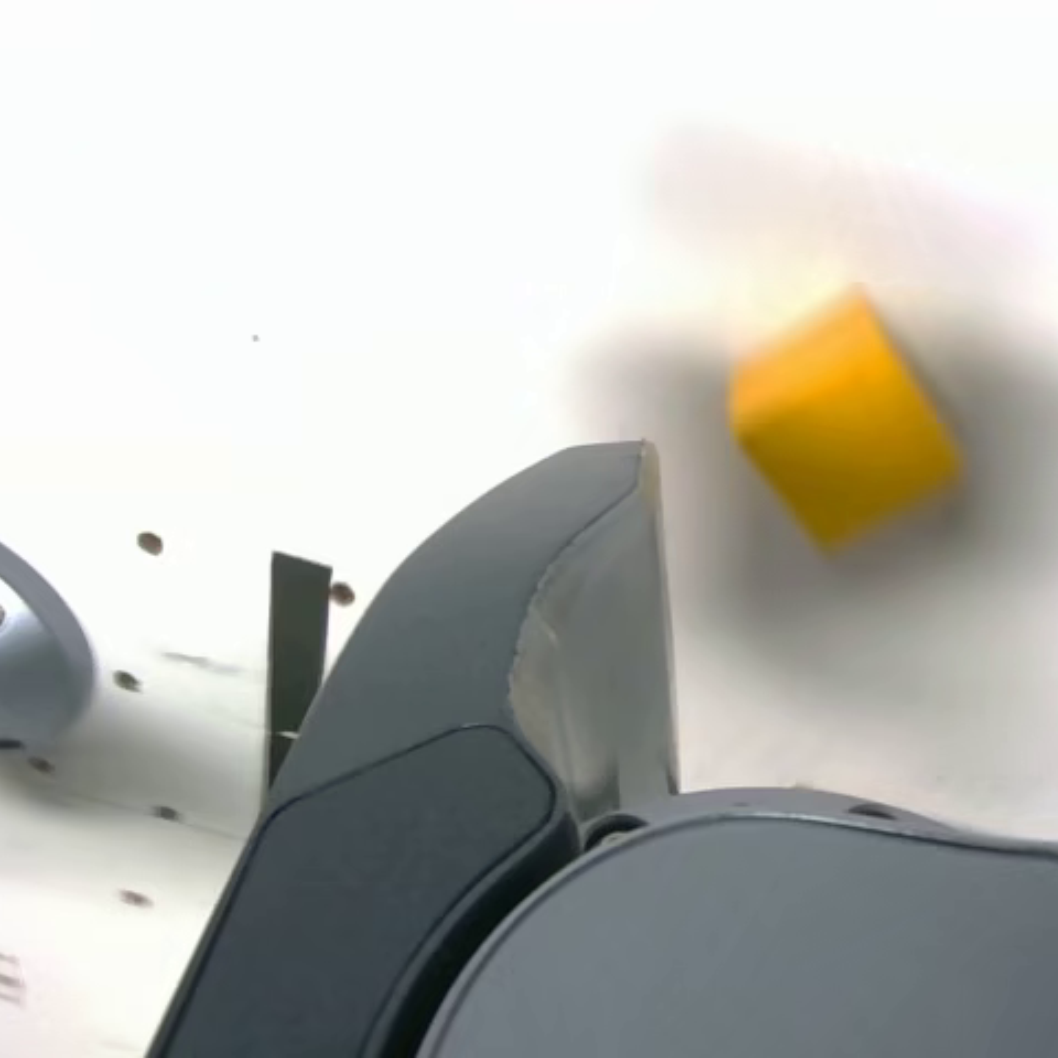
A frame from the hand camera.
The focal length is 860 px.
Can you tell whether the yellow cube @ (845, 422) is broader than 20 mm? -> yes
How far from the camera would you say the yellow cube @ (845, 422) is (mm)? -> 195 mm
